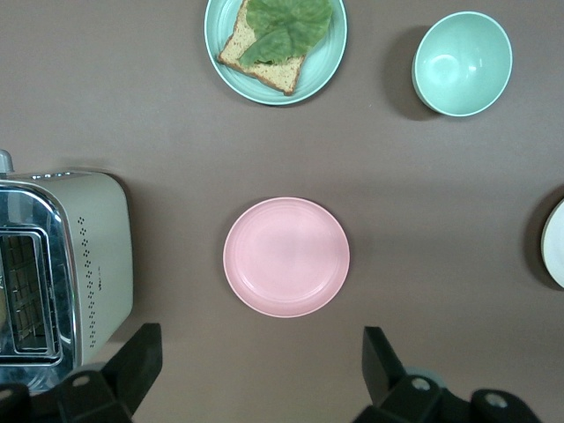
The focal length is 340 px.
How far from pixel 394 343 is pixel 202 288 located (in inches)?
13.67

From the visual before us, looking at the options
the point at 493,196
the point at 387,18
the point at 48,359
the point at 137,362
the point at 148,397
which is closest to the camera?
the point at 137,362

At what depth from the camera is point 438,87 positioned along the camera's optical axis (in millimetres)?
506

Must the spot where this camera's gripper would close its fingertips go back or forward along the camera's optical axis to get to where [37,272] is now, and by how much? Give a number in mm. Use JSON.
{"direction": "forward", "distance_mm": 216}

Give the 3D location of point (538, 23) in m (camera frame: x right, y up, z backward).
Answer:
(0.377, 0.285, -0.505)

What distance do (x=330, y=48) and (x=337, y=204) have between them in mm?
233

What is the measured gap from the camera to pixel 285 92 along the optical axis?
493 mm

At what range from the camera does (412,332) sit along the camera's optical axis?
59.5 centimetres

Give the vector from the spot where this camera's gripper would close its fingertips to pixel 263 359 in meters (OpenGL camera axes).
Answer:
(-0.026, -0.190, -0.432)

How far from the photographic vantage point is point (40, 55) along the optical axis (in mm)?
492

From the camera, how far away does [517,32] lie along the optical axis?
0.506 m

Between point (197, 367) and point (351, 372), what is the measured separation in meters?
0.271

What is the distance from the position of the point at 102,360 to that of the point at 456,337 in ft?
2.037

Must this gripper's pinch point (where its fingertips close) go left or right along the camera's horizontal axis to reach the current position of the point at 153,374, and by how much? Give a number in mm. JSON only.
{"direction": "left", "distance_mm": 46}

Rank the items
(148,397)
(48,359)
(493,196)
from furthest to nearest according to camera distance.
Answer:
(148,397) → (493,196) → (48,359)

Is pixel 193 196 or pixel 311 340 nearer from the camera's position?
pixel 193 196

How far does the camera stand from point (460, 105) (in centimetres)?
49.8

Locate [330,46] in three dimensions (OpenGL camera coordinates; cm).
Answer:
(6.6, 24.5, -49.2)

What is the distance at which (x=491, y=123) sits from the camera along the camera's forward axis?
530mm

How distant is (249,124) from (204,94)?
8.1 centimetres

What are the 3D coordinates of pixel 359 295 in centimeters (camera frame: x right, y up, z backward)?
(12.8, -13.7, -58.0)

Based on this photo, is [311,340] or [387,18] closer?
[387,18]

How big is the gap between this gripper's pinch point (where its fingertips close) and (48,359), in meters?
0.366

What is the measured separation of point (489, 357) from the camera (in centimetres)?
60.9

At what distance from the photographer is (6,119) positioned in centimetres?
50.7

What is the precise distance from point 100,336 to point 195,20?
456 mm

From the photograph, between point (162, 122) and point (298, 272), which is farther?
point (298, 272)
